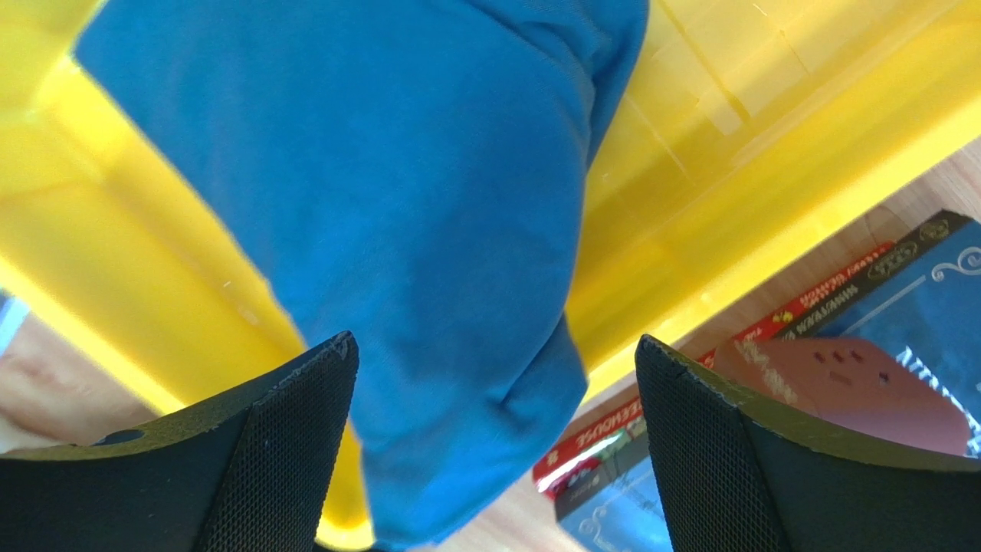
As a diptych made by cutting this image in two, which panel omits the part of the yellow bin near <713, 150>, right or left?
left
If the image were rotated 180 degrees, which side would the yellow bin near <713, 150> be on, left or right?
left
